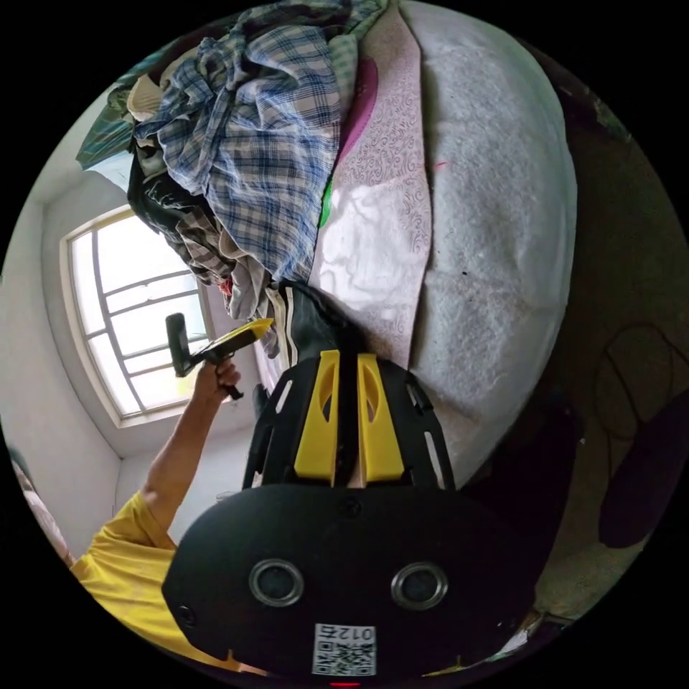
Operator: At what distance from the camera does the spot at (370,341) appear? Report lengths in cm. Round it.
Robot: Approx. 15 cm.
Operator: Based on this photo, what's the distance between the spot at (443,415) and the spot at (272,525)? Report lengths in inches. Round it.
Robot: Approx. 4 in.
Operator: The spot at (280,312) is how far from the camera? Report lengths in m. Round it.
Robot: Approx. 0.29 m.
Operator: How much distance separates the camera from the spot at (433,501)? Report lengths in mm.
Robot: Approx. 43 mm.
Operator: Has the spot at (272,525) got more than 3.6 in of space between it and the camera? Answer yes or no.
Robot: No.
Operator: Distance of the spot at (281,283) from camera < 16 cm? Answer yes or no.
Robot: No.
